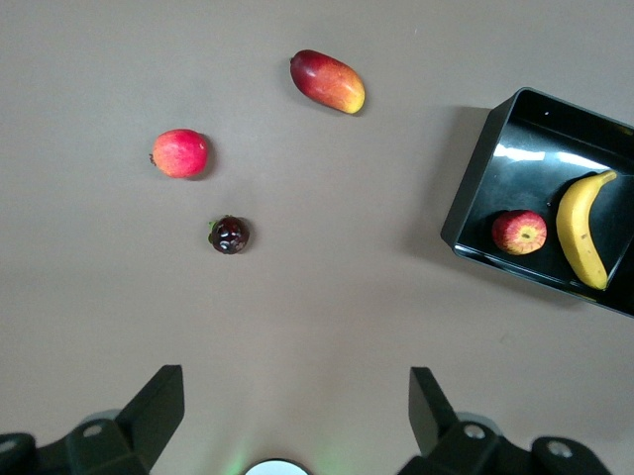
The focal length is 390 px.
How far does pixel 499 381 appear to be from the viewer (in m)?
0.68

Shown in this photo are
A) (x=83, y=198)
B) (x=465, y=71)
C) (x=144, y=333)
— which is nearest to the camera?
(x=465, y=71)

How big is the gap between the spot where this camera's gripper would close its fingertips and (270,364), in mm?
552

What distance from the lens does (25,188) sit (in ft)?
2.10

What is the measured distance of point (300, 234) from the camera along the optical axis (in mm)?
644

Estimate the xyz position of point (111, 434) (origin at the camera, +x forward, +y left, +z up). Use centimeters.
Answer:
(10.2, 5.6, -5.2)

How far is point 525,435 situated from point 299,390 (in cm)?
42.3

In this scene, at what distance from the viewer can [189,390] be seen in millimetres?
701

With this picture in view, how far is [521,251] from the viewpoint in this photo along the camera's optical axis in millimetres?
575

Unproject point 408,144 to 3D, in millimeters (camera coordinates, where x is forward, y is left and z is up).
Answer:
(616, -142, 156)

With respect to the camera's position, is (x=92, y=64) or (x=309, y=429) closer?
(x=92, y=64)

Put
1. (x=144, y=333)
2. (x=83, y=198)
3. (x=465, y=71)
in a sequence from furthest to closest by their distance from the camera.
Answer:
(x=144, y=333), (x=83, y=198), (x=465, y=71)

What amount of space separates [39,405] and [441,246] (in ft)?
2.59

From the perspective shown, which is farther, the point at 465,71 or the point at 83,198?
the point at 83,198

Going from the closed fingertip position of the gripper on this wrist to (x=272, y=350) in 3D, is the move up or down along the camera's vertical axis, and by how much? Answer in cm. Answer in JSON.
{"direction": "down", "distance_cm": 13.2}

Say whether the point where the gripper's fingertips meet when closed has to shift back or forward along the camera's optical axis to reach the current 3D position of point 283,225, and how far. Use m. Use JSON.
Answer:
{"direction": "forward", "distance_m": 0.478}

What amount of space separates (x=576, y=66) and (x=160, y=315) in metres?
0.79

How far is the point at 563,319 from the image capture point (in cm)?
65.9

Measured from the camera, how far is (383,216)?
63.6cm

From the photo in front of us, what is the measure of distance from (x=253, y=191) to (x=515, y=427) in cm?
63.3

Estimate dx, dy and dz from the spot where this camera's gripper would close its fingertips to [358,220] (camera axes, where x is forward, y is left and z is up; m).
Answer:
(0.474, -0.073, 0.098)

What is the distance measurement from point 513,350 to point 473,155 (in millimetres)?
348

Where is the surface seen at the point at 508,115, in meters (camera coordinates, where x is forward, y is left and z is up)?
(0.505, -0.250, 0.168)

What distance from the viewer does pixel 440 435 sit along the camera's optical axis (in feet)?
0.37

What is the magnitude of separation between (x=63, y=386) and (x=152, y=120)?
515mm

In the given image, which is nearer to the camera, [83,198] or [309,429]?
[83,198]

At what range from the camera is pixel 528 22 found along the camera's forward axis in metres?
0.58
